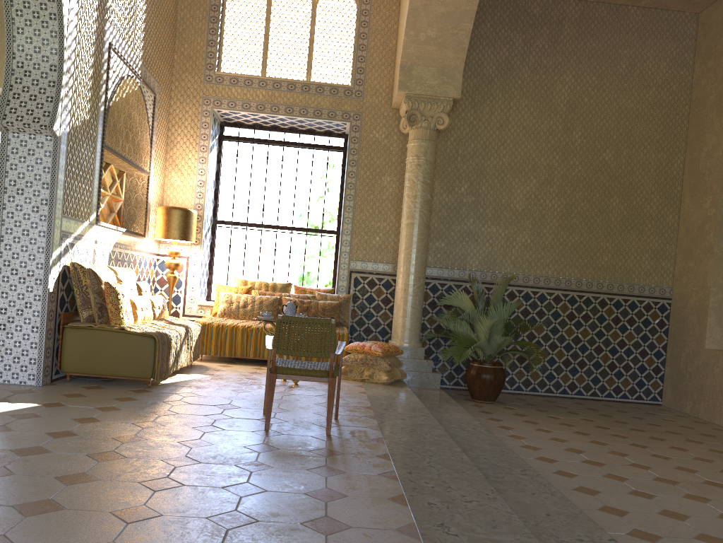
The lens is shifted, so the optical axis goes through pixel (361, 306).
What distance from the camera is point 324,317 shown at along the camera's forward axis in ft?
39.9

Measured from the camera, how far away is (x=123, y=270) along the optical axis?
1003 cm

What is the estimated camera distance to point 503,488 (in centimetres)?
579

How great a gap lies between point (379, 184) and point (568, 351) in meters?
5.32

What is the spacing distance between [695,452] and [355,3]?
34.7 ft

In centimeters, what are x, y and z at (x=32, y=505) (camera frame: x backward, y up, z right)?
(-394, -125, -207)

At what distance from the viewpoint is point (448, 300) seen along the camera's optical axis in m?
12.0

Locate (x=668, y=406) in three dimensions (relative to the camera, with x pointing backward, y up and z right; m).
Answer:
(-13.16, -2.10, 6.46)

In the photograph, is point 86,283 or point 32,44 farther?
point 86,283

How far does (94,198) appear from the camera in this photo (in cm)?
910

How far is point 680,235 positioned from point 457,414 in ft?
23.9

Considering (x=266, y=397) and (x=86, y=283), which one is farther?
(x=86, y=283)

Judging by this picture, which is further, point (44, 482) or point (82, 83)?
point (82, 83)

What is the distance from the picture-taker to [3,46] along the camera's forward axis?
1246cm

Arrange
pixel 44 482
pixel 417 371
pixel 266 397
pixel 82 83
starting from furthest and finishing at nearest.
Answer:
pixel 417 371 > pixel 82 83 > pixel 266 397 > pixel 44 482

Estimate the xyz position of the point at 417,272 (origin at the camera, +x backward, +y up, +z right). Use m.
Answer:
(-12.13, 0.66, 1.09)

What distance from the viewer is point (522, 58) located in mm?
13052

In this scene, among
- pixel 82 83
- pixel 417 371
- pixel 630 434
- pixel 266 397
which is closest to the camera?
pixel 266 397

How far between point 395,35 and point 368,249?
4.44 m

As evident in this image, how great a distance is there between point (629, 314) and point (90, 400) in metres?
10.8

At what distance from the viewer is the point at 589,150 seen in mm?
13182

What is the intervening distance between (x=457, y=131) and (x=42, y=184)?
8.23 m

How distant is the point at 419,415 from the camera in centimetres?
806
